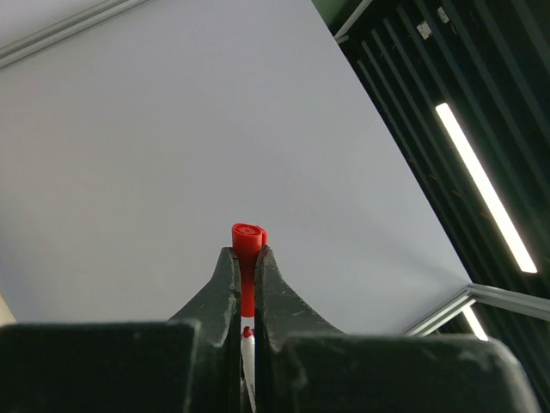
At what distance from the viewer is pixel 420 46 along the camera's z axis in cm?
236.1

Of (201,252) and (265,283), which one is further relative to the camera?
(201,252)

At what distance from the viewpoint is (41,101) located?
0.79 meters

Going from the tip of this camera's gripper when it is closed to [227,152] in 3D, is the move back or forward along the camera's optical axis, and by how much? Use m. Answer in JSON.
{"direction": "forward", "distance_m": 0.721}

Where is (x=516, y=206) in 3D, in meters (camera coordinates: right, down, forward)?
(1.553, 0.003, 2.492)

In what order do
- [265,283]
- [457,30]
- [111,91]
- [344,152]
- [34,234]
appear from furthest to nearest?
1. [457,30]
2. [344,152]
3. [111,91]
4. [34,234]
5. [265,283]

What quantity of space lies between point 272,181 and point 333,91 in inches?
10.82

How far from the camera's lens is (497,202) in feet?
8.19

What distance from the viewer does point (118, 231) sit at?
80.5 centimetres

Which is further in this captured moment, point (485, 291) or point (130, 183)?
point (485, 291)

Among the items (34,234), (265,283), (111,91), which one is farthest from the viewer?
(111,91)

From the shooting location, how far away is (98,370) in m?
0.03

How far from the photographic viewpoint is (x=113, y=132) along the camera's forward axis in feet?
2.68

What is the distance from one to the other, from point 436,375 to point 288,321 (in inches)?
1.85

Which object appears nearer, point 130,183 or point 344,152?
point 130,183

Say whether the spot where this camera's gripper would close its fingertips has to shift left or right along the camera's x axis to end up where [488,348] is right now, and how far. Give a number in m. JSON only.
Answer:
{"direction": "right", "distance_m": 0.030}

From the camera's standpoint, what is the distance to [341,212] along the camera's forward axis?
92.4cm

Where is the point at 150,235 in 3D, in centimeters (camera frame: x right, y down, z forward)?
(-28.1, 6.5, 82.1)

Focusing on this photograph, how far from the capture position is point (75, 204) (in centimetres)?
78.9

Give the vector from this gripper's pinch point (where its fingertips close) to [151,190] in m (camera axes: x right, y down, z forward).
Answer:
(-0.271, -0.055, 0.678)

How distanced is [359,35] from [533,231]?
5.870ft

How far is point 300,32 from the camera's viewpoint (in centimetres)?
92.4

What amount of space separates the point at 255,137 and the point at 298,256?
0.994 feet

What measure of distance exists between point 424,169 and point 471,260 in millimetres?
809

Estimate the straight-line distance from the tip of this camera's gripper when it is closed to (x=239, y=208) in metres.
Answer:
0.72

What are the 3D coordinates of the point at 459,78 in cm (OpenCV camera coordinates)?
(106.7, -74.2, 222.0)

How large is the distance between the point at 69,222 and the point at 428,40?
7.749ft
